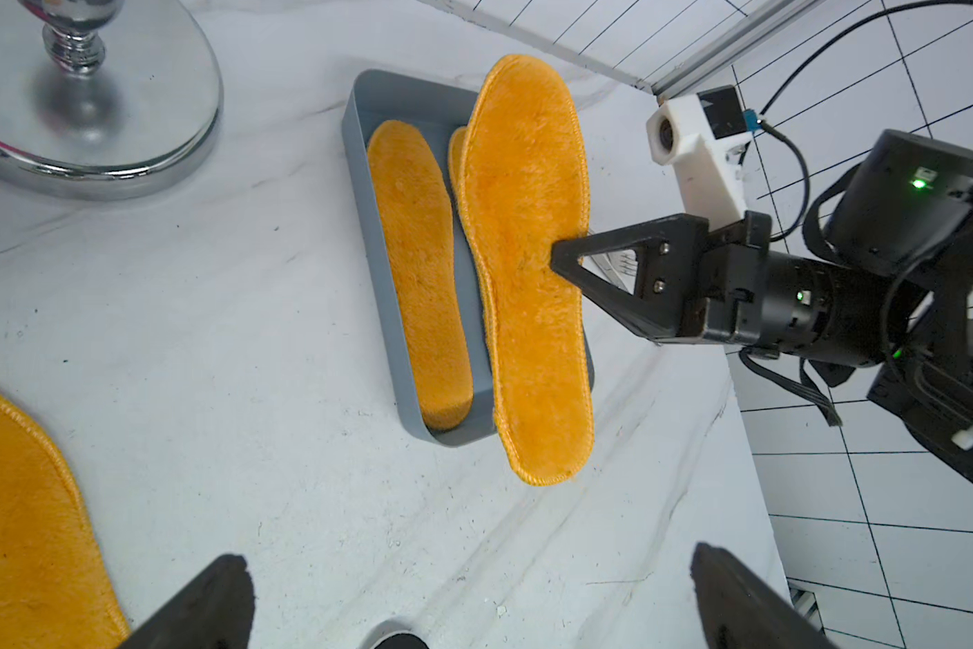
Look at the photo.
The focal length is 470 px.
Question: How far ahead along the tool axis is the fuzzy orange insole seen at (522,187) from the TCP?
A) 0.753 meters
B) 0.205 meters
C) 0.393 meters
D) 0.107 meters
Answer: B

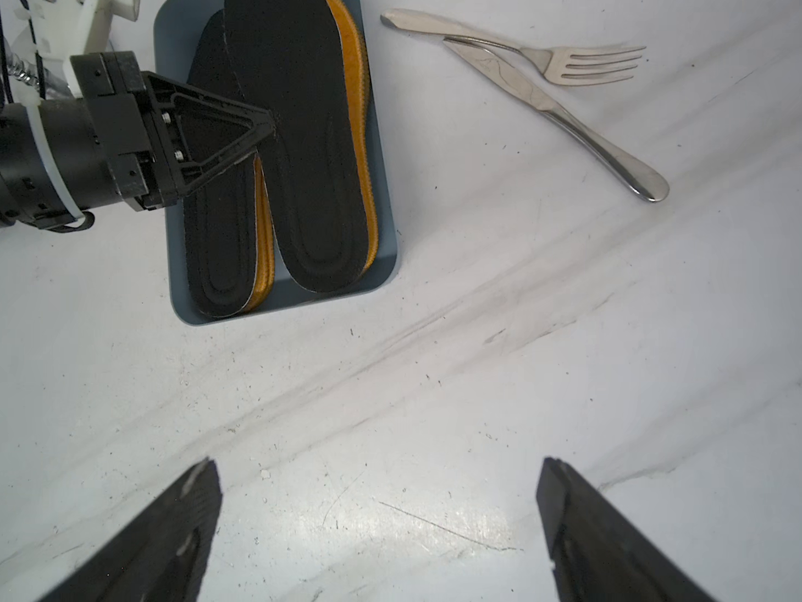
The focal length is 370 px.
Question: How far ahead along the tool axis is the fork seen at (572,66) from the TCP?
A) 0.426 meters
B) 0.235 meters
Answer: B

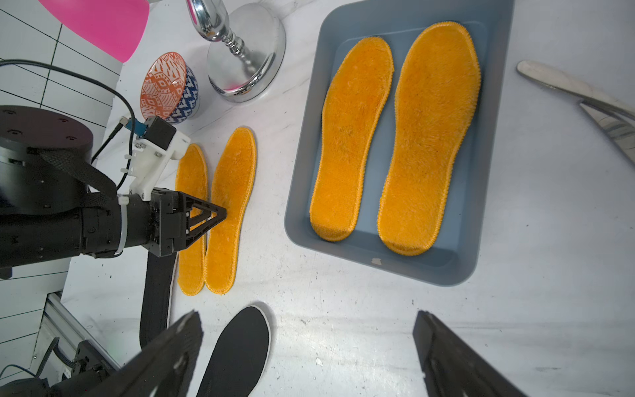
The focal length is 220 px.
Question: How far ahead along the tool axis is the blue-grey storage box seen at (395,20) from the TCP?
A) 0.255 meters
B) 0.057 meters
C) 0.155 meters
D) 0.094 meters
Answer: A

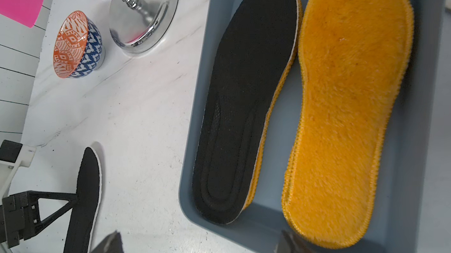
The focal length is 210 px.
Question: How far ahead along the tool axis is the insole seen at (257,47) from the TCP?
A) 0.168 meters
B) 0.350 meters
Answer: A

